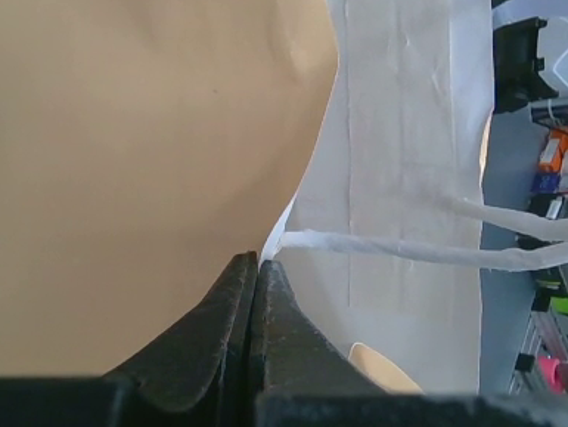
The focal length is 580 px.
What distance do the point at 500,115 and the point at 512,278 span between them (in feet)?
0.83

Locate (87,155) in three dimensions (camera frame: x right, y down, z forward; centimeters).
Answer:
(-6.8, -2.0, 20.0)

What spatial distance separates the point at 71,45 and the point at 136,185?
55mm

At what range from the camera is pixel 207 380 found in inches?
2.97

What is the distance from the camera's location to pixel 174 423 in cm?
4.3

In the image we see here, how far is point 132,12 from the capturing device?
0.615 ft

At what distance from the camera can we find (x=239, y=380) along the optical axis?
0.08m

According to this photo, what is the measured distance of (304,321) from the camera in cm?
10.1

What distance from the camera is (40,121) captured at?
20.5 cm

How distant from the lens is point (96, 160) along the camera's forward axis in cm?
19.8

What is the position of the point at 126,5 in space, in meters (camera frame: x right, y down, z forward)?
(-0.053, -0.070, 0.188)

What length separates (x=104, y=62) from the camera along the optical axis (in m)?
0.19

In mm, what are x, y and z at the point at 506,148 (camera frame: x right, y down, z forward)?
(345, -101, 882)

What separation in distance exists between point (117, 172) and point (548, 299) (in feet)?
3.02

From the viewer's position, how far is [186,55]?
18.2cm
